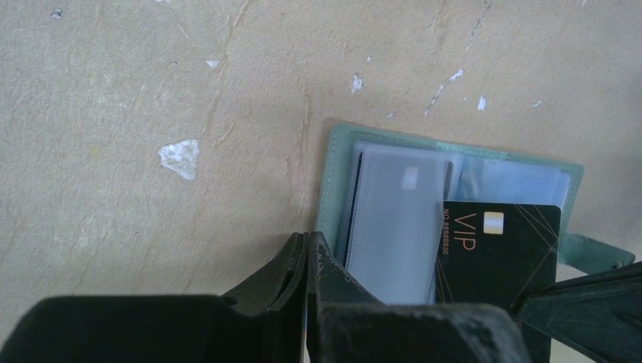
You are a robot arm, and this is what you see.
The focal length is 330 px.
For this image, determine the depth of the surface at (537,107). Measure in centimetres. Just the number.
18.1

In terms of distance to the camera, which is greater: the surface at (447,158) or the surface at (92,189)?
surface at (447,158)

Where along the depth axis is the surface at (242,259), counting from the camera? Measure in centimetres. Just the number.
15.4

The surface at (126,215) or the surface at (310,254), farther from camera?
surface at (126,215)

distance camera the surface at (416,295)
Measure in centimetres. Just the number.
16.9

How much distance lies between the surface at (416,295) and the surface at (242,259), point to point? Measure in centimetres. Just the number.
9.0

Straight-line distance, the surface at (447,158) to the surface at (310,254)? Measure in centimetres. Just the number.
9.4

